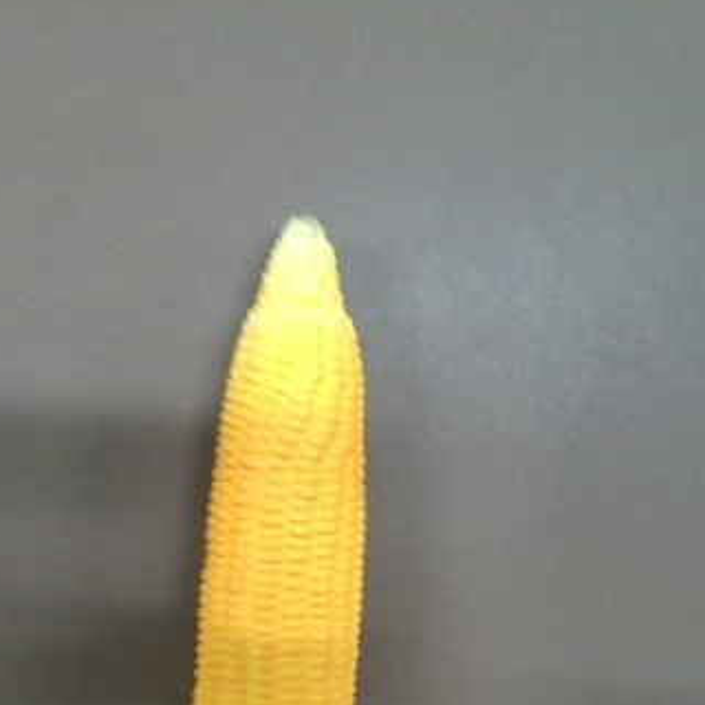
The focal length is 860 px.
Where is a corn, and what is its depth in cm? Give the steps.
Position in the image: (285, 545)
Edges: (206, 543), (362, 554)
Apparent size = √((362 − 206)² + (554 − 543)²) = 156 px
Actual size ≈ 4.4 cm
Distance from the camera = focal length × actual size ÷ apparent size = 860 × 4.4 ÷ 156 = 24.3 cm
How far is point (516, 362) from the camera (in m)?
0.266
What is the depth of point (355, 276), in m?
0.264
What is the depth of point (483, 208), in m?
0.261
